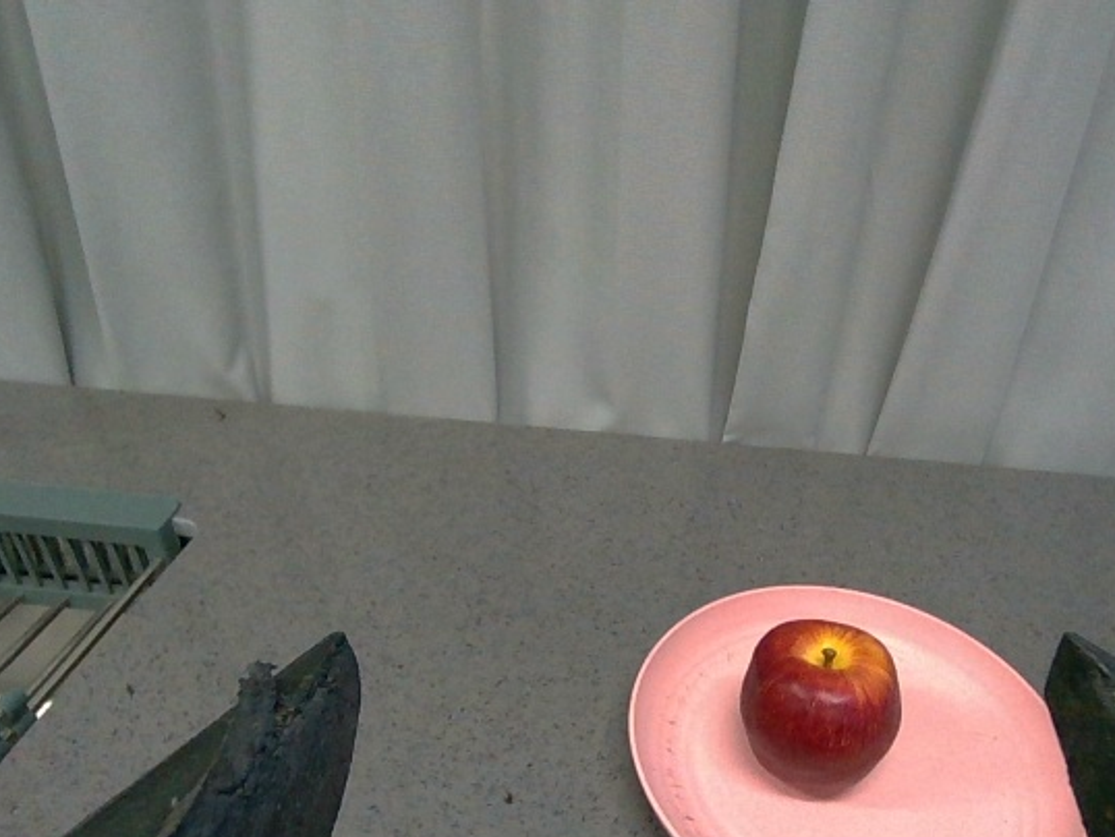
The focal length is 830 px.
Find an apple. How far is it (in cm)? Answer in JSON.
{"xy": [819, 693], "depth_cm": 37.7}
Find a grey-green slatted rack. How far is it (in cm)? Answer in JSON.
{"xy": [54, 560], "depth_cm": 62.4}
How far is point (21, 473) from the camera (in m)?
0.65
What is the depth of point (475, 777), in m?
0.42
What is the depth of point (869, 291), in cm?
65.0
